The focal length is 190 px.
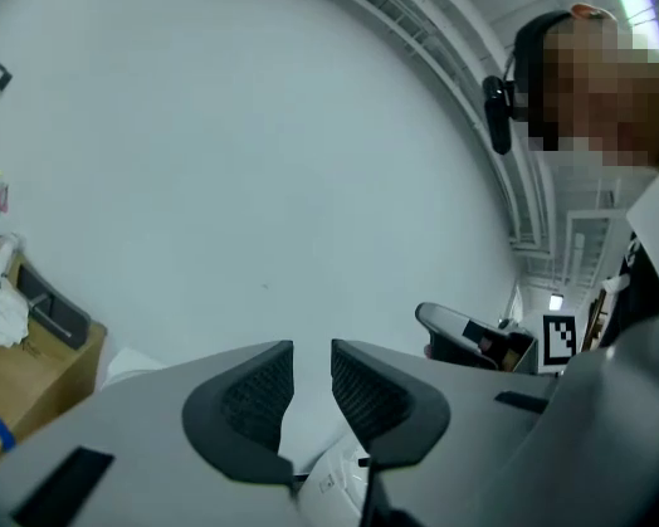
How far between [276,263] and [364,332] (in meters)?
0.504

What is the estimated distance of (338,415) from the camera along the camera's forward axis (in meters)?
0.847

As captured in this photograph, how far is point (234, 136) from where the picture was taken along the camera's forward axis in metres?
0.500

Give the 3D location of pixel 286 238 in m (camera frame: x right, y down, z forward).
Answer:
(-0.146, -0.085, 0.624)

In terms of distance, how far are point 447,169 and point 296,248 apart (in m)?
1.080

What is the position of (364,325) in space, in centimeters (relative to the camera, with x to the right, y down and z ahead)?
(15.4, 27.3, 82.5)

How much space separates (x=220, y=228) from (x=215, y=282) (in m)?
0.171

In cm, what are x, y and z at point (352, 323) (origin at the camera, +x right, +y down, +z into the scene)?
(10.0, 25.7, 79.6)

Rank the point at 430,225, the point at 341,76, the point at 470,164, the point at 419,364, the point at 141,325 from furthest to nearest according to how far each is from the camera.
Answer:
the point at 470,164 > the point at 430,225 > the point at 341,76 > the point at 141,325 > the point at 419,364

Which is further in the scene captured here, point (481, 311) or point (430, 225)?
point (481, 311)

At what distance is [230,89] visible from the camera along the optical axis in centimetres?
46.0

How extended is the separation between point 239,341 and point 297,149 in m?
0.707

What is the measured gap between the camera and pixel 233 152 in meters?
0.508

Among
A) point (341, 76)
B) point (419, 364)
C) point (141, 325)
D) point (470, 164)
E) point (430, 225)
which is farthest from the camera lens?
point (470, 164)

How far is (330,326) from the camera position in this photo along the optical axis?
2.446ft

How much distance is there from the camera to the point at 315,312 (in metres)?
0.706

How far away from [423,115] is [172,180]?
1309 millimetres

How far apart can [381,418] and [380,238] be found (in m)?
0.785

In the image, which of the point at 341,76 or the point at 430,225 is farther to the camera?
the point at 430,225

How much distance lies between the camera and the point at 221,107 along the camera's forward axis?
1.513 feet

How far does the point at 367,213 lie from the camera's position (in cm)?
76.7

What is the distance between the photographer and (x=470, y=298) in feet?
4.361

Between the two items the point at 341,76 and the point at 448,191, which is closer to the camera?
the point at 341,76
